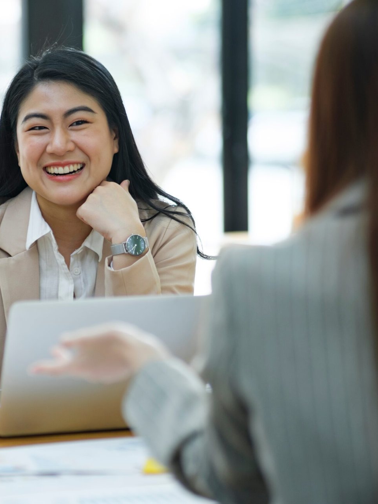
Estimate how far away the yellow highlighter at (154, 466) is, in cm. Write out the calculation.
Edge pixels: (142, 469), (166, 469)
Real span ≈ 2.9 cm
Span in the image = 166 − 142 = 24 px
Focal length ≈ 2120 px
Depth = focal length × real span ÷ span in the image = 2120 × 2.9 ÷ 24 = 256.2 cm
